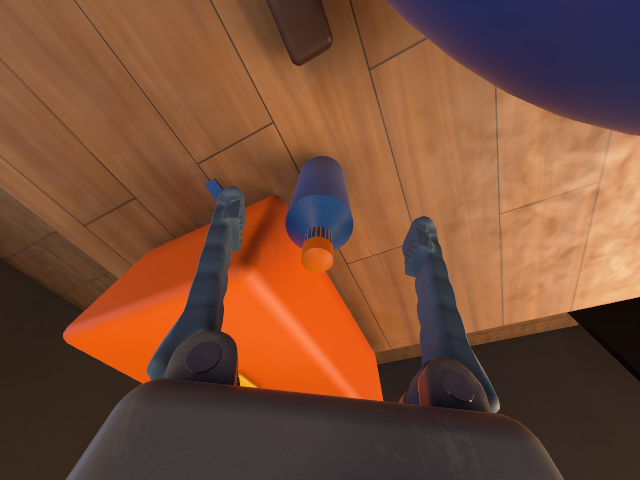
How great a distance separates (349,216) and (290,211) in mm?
43

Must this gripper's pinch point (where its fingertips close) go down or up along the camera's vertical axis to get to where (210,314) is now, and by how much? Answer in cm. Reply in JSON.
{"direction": "down", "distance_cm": 4.2}

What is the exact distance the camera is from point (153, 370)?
0.211ft

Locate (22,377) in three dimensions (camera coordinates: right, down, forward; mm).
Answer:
(-1639, 757, 1249)

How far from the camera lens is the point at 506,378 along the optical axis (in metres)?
1.457

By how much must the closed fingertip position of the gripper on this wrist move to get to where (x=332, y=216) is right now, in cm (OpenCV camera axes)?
(0.3, -0.1, -1.9)

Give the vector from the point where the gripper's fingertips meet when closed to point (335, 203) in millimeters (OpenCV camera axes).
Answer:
(5, -10, -17)

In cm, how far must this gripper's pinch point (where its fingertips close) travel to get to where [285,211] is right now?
9.6

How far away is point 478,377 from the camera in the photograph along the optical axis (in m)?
0.076

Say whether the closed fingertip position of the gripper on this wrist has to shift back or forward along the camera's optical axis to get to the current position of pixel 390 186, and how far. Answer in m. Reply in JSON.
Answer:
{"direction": "forward", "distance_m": 0.086}

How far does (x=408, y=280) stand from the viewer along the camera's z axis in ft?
1.133

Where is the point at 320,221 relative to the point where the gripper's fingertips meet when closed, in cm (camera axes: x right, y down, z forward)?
(-0.6, 0.3, -2.2)

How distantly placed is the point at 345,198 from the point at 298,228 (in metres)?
0.045

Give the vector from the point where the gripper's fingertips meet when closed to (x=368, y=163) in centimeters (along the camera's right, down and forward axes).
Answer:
(4.7, -6.8, 7.2)

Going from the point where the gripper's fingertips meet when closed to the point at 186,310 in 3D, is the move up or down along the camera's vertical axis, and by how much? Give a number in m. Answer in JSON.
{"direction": "down", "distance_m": 0.040}

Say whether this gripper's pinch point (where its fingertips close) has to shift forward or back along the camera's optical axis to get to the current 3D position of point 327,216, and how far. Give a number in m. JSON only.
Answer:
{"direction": "back", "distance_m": 0.020}

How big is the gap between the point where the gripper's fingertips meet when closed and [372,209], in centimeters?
12.1

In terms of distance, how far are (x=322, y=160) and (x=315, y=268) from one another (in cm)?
13.5

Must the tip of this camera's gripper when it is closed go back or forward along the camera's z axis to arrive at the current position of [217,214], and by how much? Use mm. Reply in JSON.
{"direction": "back", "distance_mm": 40}

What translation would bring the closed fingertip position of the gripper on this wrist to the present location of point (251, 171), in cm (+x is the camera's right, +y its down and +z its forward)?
(-8.4, -6.2, 8.1)
